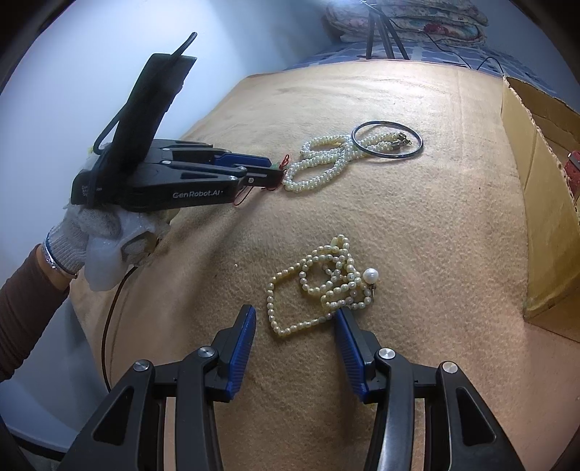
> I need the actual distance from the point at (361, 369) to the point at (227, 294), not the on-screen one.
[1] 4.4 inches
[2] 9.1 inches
1
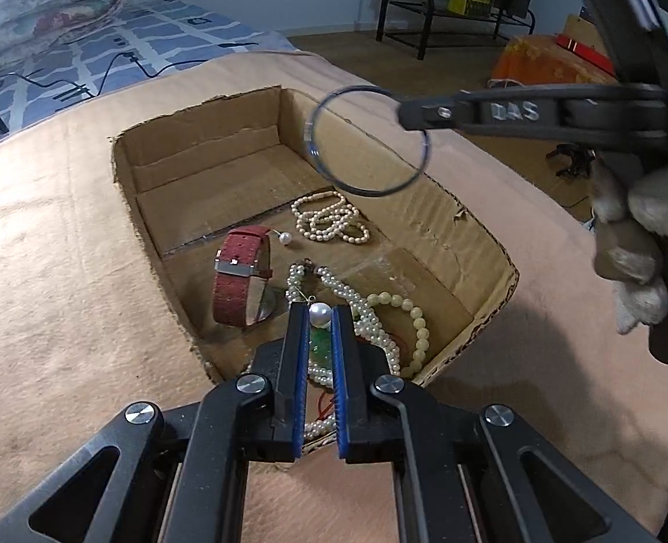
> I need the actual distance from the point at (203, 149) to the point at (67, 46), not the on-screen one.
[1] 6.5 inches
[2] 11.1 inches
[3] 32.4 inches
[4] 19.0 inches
3
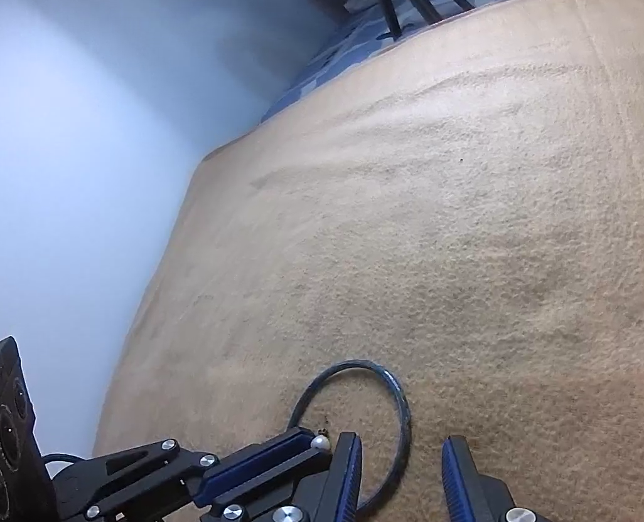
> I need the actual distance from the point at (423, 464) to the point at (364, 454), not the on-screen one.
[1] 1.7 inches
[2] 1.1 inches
2
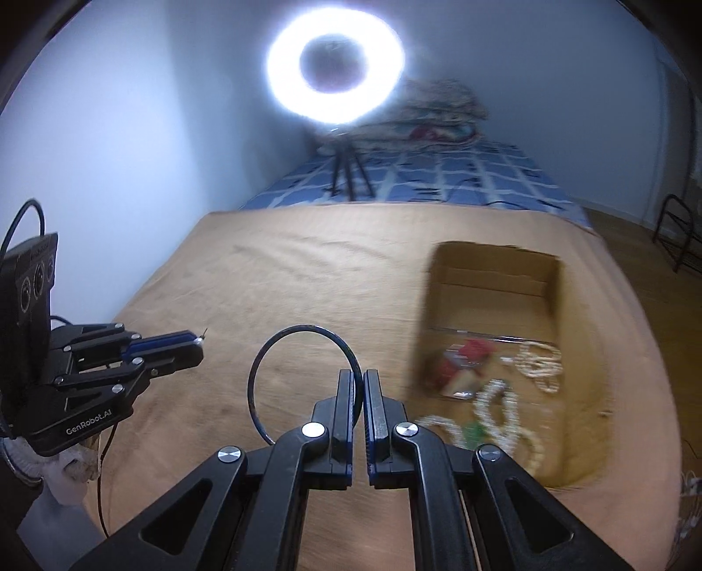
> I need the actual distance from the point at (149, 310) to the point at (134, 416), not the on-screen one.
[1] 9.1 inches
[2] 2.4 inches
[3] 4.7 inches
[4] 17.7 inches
1
